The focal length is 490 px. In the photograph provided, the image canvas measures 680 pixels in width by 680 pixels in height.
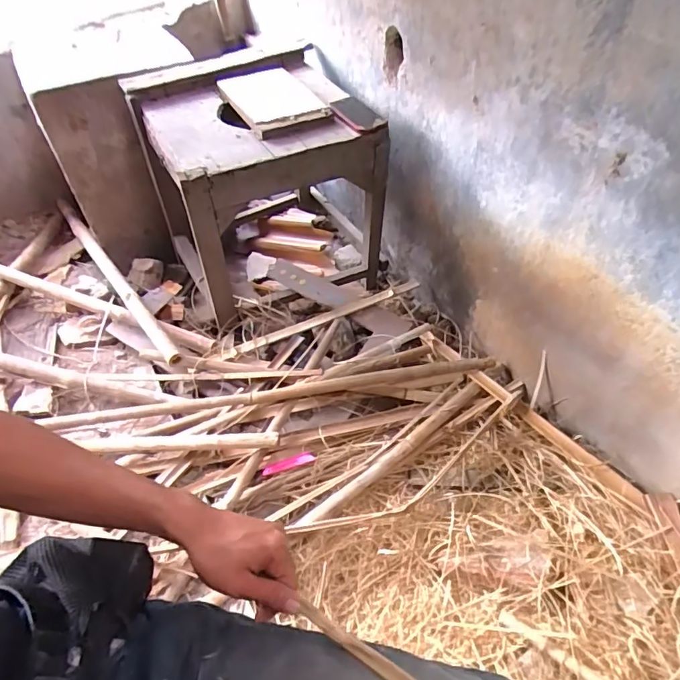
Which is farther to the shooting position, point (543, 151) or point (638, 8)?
point (543, 151)

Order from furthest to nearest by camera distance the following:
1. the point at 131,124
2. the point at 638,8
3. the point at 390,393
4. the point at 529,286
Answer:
the point at 131,124 > the point at 390,393 > the point at 529,286 > the point at 638,8

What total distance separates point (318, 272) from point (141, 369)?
1.745 feet

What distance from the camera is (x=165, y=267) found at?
1347 millimetres

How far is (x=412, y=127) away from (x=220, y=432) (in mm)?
719

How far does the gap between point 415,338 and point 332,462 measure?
0.33 meters

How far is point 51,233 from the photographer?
1498 millimetres

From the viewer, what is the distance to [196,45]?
1268mm

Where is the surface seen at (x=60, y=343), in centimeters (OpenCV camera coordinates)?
(-67.7, 0.7, 118.8)

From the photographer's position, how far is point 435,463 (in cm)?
94.4

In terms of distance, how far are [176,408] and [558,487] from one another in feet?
2.41

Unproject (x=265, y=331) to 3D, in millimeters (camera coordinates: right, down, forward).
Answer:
(-171, -19, 1131)

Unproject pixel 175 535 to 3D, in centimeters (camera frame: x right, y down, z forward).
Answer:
(-15.2, 18.1, 45.4)

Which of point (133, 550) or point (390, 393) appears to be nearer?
point (133, 550)

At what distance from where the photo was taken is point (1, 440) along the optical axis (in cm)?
43.9

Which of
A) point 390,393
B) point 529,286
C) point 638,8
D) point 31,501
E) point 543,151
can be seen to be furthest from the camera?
point 390,393

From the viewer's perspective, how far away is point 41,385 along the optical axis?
1.02m

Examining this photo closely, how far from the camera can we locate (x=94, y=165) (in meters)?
1.22

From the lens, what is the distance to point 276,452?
0.95 metres

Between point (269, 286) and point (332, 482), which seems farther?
point (269, 286)

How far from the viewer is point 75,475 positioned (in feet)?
1.48

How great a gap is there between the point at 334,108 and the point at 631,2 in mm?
591

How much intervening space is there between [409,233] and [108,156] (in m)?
0.77
